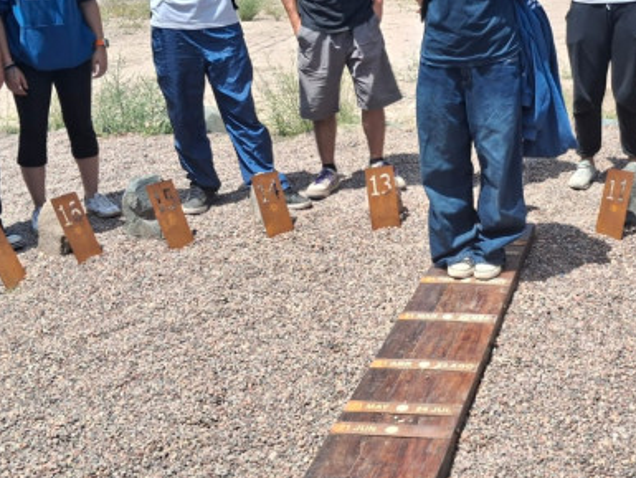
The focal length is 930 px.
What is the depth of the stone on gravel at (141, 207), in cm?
531.2
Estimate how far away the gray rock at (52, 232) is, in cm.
512.5
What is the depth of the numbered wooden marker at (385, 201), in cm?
516.0
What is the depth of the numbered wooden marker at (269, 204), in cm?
514.5
